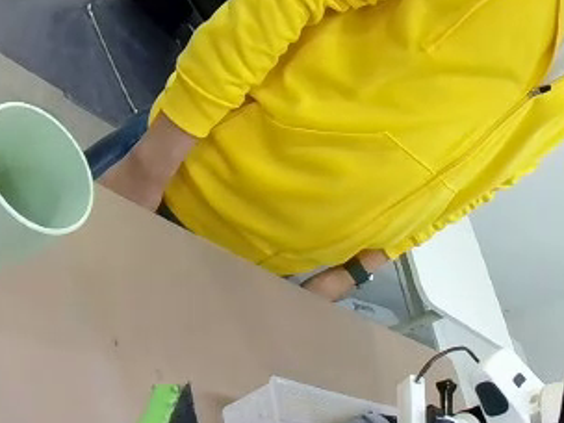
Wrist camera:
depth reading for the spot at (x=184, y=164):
844mm
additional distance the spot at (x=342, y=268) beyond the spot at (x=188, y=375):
327mm
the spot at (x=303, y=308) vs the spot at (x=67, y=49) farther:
the spot at (x=67, y=49)
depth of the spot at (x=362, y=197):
821mm
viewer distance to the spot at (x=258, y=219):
859mm
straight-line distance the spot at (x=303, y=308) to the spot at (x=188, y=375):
285mm
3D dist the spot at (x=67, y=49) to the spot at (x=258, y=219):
1687mm
